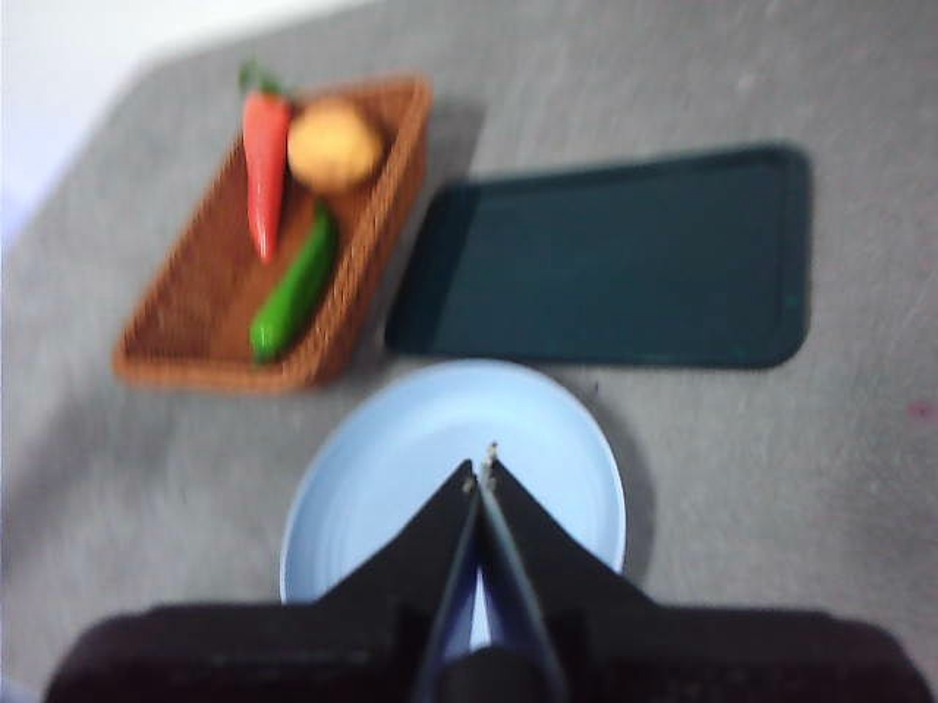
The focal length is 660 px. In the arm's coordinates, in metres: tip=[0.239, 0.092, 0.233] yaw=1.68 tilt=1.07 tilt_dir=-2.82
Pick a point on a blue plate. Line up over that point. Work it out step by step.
Blue plate: at (396, 450)
Going straight down, the gripper lands at: (650, 690)
Offset right in the picture ≈ -0.138 m
Offset up in the picture ≈ 0.143 m
Picture right, in the arm's axes = (cos(yaw), sin(yaw)) = (cos(1.68), sin(1.68)) = (-0.109, 0.994)
Picture up, in the arm's axes = (-sin(yaw), cos(yaw)) = (-0.994, -0.109)
Move = offset right × picture right + offset up × picture up = -0.138 × (-0.109, 0.994) + 0.143 × (-0.994, -0.109) = (-0.127, -0.153) m
New position = tip + move = (0.239, 0.092) + (-0.127, -0.153) = (0.112, -0.061) m
Distance to move = √((-0.127)² + (-0.153)²) = 0.199 m
Already lined up (within 0.02 m)? 0.199 ≥ 0.02, so no
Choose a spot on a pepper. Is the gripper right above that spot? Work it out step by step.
Pepper: at (282, 318)
Going straight down, the gripper lands at: (650, 690)
Offset right in the picture ≈ -0.217 m
Offset up in the picture ≈ 0.242 m
Picture right, in the arm's axes = (cos(yaw), sin(yaw)) = (cos(1.68), sin(1.68)) = (-0.109, 0.994)
Picture up, in the arm's axes = (-sin(yaw), cos(yaw)) = (-0.994, -0.109)
Move = offset right × picture right + offset up × picture up = -0.217 × (-0.109, 0.994) + 0.242 × (-0.994, -0.109) = (-0.217, -0.242) m
New position = tip + move = (0.239, 0.092) + (-0.217, -0.242) = (0.022, -0.150) m
Distance to move = √((-0.217)² + (-0.242)²) = 0.325 m
Lined up (within 0.02 m)? 0.325 ≥ 0.02, so no
